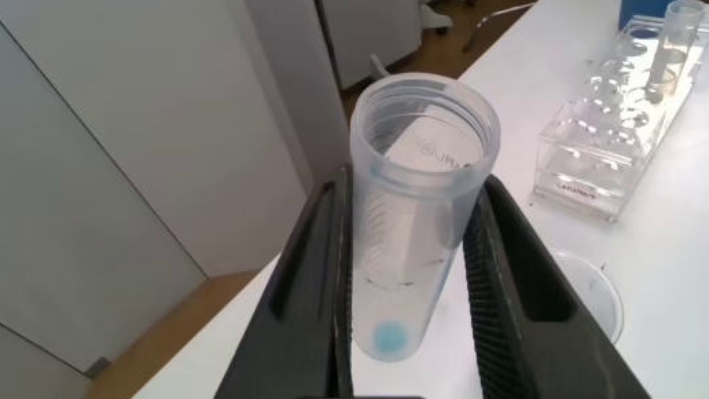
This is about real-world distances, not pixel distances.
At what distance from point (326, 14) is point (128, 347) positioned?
122.8cm

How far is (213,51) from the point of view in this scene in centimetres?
85.0

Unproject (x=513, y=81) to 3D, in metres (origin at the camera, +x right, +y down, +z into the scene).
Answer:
(0.205, -0.151, 0.567)

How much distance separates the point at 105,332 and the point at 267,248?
0.48 m

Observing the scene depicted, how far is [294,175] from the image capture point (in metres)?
1.09

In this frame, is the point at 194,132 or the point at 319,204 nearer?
the point at 319,204

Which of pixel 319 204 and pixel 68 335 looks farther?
pixel 68 335

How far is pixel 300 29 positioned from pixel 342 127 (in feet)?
1.07

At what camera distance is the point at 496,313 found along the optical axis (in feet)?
0.28

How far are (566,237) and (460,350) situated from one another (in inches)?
5.77

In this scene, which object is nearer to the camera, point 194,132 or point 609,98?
point 609,98

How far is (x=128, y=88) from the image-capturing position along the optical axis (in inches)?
35.03

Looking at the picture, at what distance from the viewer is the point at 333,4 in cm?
154.8

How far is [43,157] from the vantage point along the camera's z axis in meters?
0.91

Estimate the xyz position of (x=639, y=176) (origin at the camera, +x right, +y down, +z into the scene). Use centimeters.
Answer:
(27.6, -2.2, 42.3)

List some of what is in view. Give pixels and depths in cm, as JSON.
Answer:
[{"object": "tube", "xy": [411, 213], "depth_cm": 10.1}]

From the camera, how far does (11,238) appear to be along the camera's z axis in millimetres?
934

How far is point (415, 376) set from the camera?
1.131 ft
